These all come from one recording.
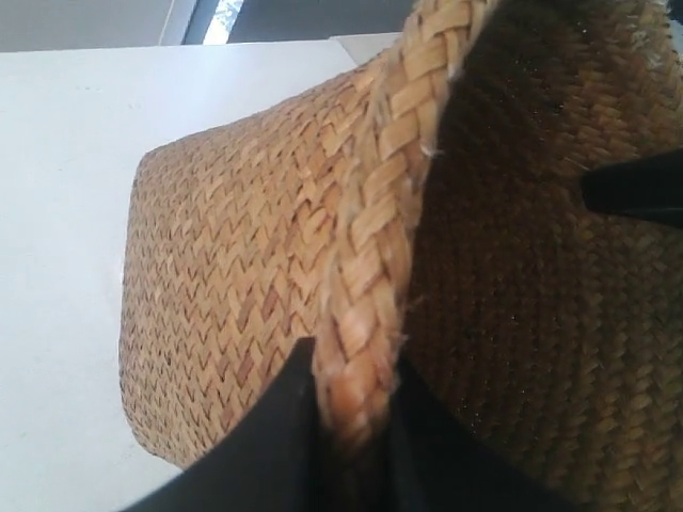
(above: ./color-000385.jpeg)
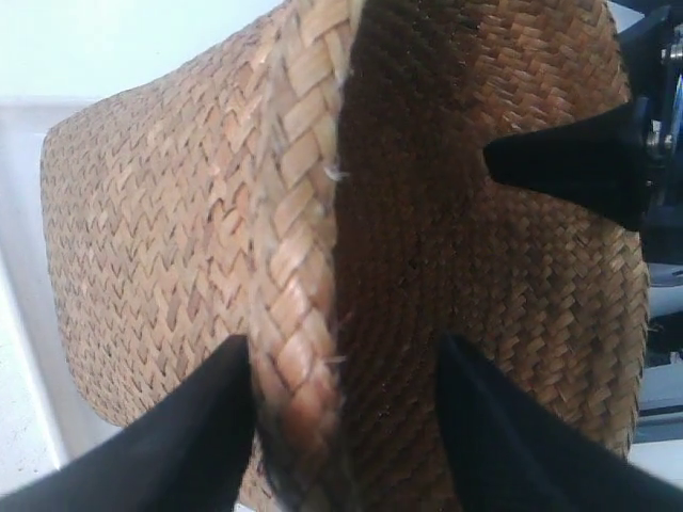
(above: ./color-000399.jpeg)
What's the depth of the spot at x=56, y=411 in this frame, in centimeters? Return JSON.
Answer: {"answer_cm": 28.0}
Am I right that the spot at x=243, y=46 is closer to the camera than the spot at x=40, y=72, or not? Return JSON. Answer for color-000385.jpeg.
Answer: {"answer": false}
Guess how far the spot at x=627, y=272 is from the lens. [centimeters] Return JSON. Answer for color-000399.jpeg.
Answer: {"answer_cm": 22.0}
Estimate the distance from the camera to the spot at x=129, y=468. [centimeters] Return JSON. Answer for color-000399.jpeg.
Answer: {"answer_cm": 6.8}
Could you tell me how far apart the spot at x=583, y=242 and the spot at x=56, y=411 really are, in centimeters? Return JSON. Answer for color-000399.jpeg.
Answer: {"answer_cm": 27.4}
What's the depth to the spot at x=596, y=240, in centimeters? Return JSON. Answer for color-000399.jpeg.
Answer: {"answer_cm": 22.6}
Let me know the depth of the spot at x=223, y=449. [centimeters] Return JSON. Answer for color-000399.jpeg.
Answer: {"answer_cm": 9.4}
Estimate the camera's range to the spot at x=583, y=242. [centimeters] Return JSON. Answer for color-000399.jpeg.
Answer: {"answer_cm": 22.6}
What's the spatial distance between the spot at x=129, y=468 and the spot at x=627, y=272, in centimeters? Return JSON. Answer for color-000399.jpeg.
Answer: {"answer_cm": 21.1}
